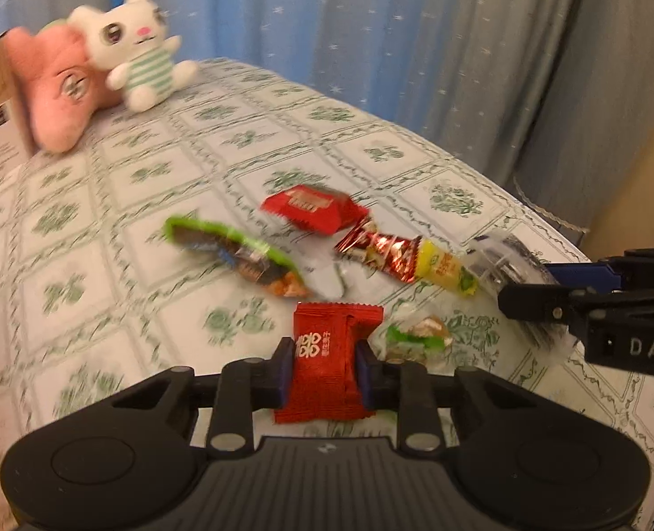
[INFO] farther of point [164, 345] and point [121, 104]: Point [121, 104]
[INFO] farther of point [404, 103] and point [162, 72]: Point [404, 103]
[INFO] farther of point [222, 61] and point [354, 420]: Point [222, 61]
